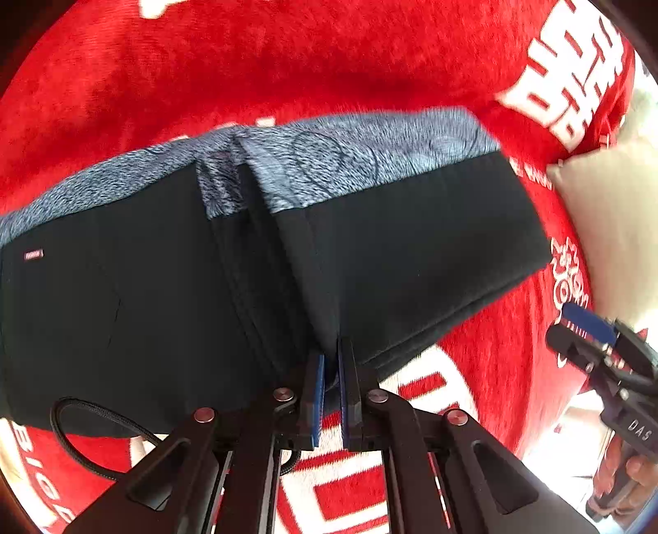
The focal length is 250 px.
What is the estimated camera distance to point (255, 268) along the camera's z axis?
0.462 ft

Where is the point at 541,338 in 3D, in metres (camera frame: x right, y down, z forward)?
(0.239, 0.067, 0.210)

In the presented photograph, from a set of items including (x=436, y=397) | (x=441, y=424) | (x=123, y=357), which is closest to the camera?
(x=441, y=424)

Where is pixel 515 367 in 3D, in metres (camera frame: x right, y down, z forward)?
(0.181, 0.087, 0.190)

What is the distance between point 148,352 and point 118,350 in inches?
1.01

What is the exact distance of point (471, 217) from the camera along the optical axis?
138 mm

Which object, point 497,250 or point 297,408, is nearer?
point 297,408

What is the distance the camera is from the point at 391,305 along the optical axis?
137 millimetres

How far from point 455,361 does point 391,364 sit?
0.066 meters

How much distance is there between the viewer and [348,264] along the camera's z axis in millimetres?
133

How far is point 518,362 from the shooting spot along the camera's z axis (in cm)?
19.2

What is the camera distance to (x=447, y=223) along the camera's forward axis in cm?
13.8

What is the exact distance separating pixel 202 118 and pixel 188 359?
8.00 inches

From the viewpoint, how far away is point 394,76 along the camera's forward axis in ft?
0.589

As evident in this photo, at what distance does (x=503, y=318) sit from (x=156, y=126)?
37.2cm

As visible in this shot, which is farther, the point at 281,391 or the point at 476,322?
the point at 476,322

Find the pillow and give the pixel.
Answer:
[608, 214]

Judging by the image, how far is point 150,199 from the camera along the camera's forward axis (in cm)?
14.4

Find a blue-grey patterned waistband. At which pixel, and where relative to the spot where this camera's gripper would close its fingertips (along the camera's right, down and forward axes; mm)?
(350, 160), offset (10, -100, -3)
